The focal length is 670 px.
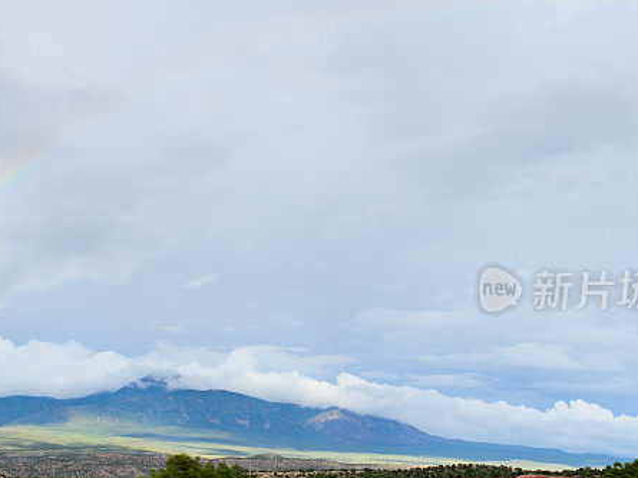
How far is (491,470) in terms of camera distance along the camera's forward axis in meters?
81.2

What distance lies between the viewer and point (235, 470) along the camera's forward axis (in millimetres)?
28185

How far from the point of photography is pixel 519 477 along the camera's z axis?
2650 inches

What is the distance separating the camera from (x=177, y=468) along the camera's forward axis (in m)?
23.7
